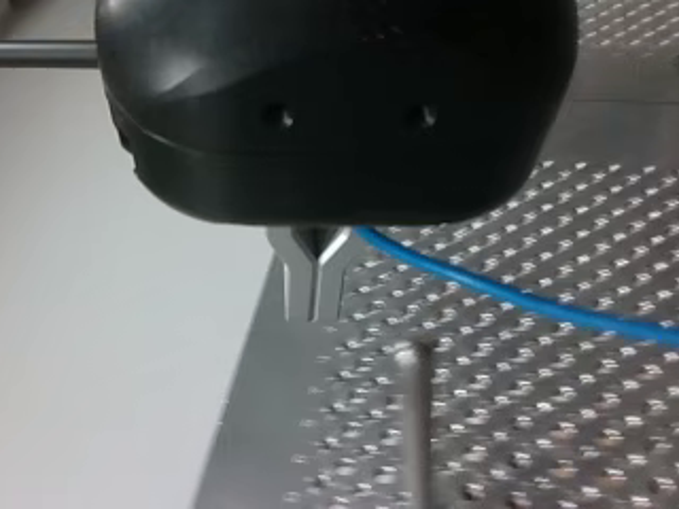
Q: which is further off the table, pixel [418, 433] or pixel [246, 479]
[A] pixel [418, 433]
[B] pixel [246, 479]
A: [A]
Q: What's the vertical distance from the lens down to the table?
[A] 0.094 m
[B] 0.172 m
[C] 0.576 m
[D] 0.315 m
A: [D]
